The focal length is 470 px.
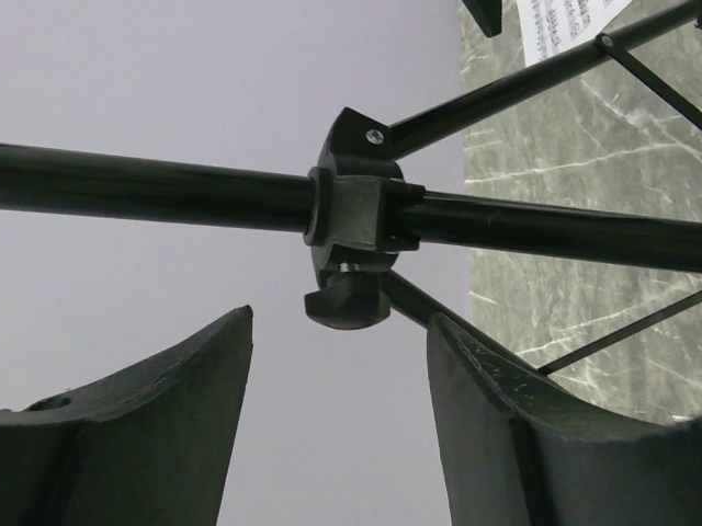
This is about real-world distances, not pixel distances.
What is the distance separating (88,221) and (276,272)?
21.3 centimetres

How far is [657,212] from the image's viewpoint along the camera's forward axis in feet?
1.150

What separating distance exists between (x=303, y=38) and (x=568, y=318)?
0.469 metres

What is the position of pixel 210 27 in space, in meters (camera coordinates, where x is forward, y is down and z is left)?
(0.582, -0.289, 0.173)

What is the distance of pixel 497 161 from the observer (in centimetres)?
56.6

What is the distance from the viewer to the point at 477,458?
0.088m

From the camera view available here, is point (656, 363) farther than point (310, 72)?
No

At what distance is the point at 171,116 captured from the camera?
1.820 ft

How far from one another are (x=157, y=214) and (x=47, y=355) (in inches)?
17.82

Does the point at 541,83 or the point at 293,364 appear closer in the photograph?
the point at 541,83

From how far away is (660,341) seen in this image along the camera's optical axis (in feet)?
1.120

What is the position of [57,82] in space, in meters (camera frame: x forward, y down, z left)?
(0.524, -0.199, 0.324)

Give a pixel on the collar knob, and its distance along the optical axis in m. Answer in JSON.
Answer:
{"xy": [348, 302], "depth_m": 0.146}

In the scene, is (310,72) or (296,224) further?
(310,72)

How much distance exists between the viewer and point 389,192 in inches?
5.28

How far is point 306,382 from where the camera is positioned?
55.4cm

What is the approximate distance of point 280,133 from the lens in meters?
0.591

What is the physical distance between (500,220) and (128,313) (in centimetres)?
48.5
